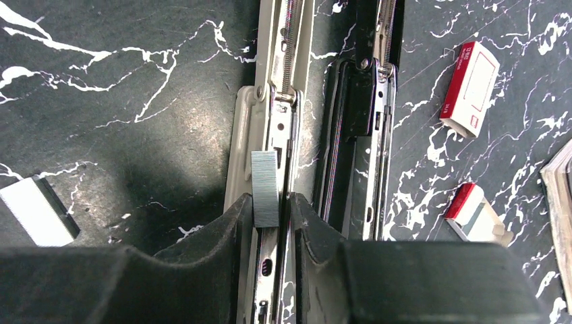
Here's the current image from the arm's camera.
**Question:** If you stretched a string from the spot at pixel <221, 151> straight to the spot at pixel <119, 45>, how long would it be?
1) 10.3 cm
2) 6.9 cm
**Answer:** 2)

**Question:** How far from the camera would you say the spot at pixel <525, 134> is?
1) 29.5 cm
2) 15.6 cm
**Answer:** 1)

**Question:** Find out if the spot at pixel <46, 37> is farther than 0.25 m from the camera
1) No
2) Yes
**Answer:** 1)

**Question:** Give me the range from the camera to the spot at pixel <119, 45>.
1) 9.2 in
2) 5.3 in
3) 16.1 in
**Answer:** 2)

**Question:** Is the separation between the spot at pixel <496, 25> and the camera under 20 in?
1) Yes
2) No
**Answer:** 1)

